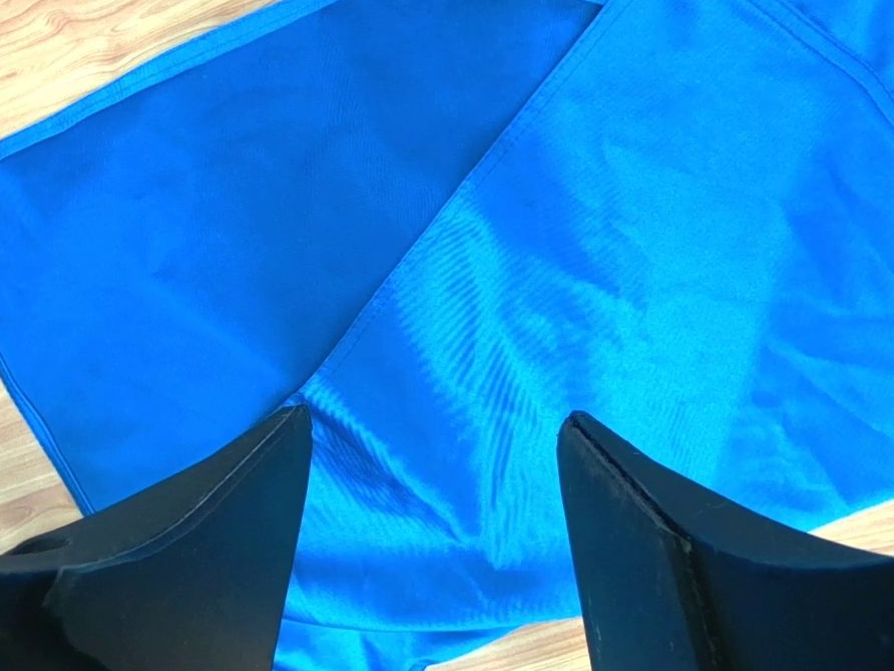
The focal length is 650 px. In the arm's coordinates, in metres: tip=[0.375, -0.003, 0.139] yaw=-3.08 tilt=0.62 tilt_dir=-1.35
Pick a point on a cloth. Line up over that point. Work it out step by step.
Cloth: at (452, 212)
Where the gripper would land: (469, 310)
Gap right in the picture ≈ -0.007 m
Gap up in the picture ≈ 0.040 m
Picture right, in the arm's axes = (cos(yaw), sin(yaw)) = (cos(-3.08), sin(-3.08)) = (-0.998, -0.062)
Picture up, in the arm's axes = (-sin(yaw), cos(yaw)) = (0.062, -0.998)
Move = gap right * picture right + gap up * picture up = -0.007 * (-0.998, -0.062) + 0.040 * (0.062, -0.998) = (0.009, -0.039) m
Goal = tip + move = (0.375, -0.003) + (0.009, -0.039) = (0.384, -0.042) m
Length of the move = sqrt(0.009^2 + (-0.039)^2) = 0.040 m
Already lined up (within 0.02 m)? 0.040 >= 0.02, so no
